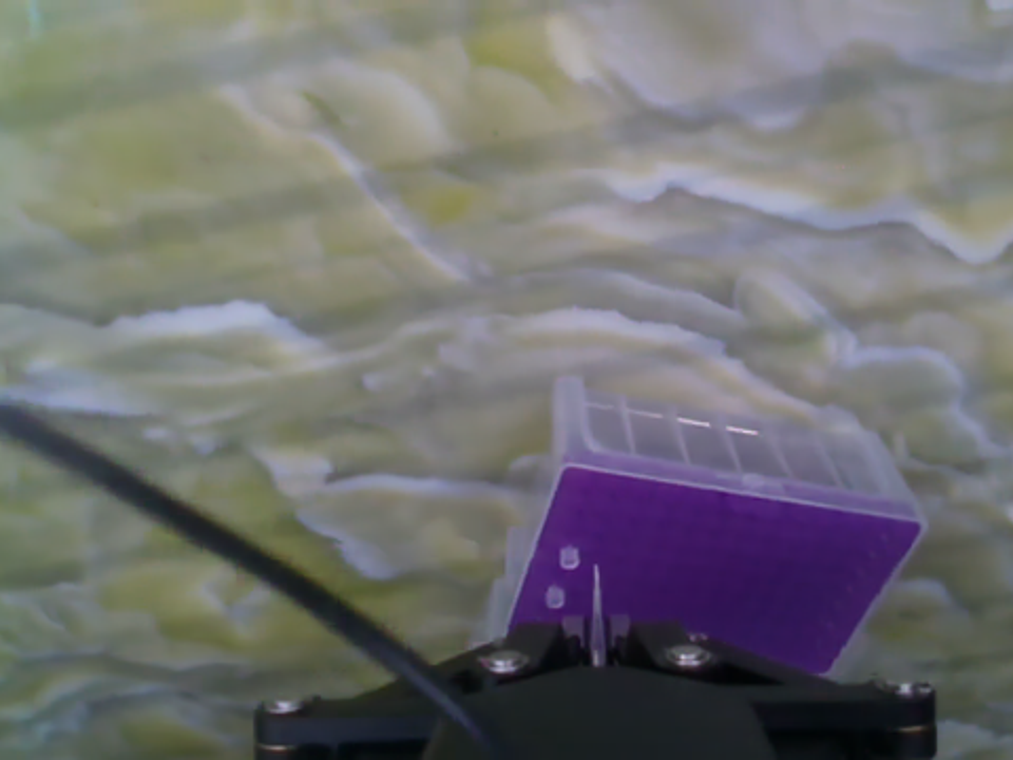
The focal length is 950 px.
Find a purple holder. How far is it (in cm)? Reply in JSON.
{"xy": [741, 520], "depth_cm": 29.6}
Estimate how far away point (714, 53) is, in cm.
25.4
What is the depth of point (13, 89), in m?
0.242
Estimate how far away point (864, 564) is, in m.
0.312
